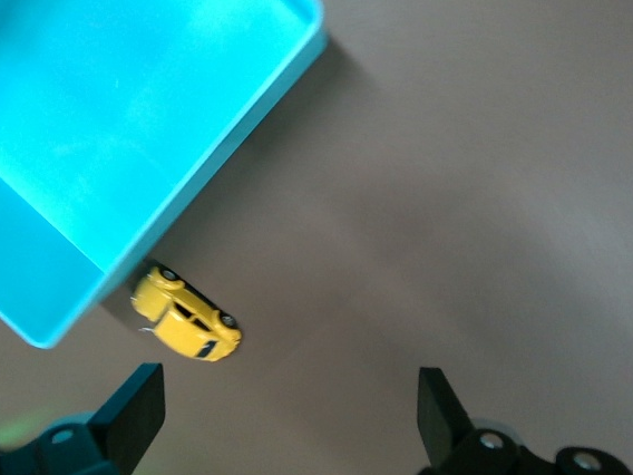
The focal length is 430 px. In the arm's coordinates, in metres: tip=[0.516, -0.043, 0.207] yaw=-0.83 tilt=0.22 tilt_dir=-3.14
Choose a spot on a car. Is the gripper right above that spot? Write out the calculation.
Car: pixel (190, 323)
Spot straight below the gripper: (344, 237)
Error right in the picture ≈ -0.136 m
Error up in the picture ≈ -0.075 m
Picture right, in the arm's axes = (cos(yaw), sin(yaw)) = (cos(-0.83), sin(-0.83)) = (0.675, -0.738)
Picture up, in the arm's axes = (-sin(yaw), cos(yaw)) = (0.738, 0.675)
Move = error right · picture right + error up · picture up = -0.136 · (0.675, -0.738) + (-0.075) · (0.738, 0.675) = (-0.147, 0.050) m
Goal = tip + move = (0.516, -0.043) + (-0.147, 0.050) = (0.369, 0.007) m
Distance to move = √((-0.147)² + 0.050²) = 0.155 m
Lined up (within 0.02 m)? 0.155 ≥ 0.02, so no
